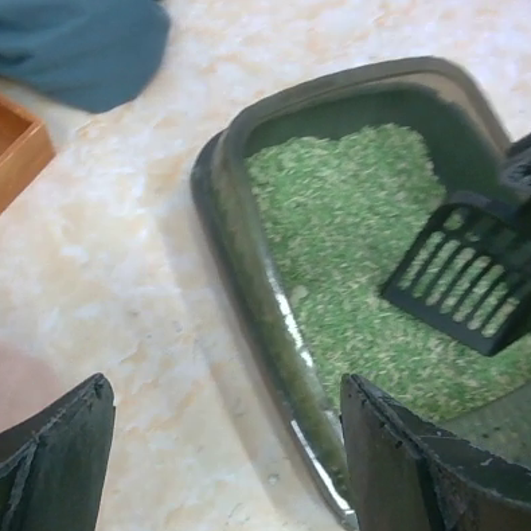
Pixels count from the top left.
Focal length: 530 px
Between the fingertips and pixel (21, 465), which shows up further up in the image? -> the fingertips
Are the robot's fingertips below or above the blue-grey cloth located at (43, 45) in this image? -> below
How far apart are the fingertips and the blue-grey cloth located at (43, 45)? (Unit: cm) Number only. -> 43.2
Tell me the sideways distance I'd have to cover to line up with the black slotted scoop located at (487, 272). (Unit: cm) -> right by 16.9
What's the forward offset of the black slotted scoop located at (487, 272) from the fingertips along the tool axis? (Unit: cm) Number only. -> 16.5
